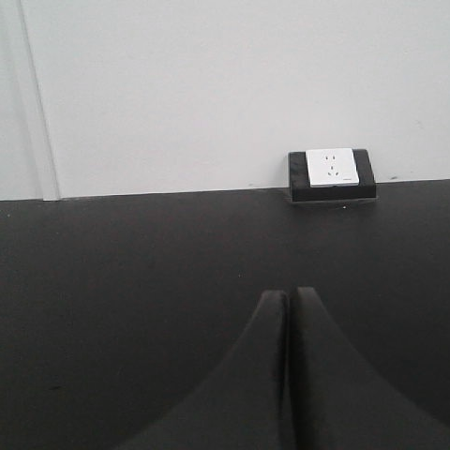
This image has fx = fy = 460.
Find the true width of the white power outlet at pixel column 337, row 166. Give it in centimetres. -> 8.5 cm.
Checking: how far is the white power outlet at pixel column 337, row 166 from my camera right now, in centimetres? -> 81.9 cm.
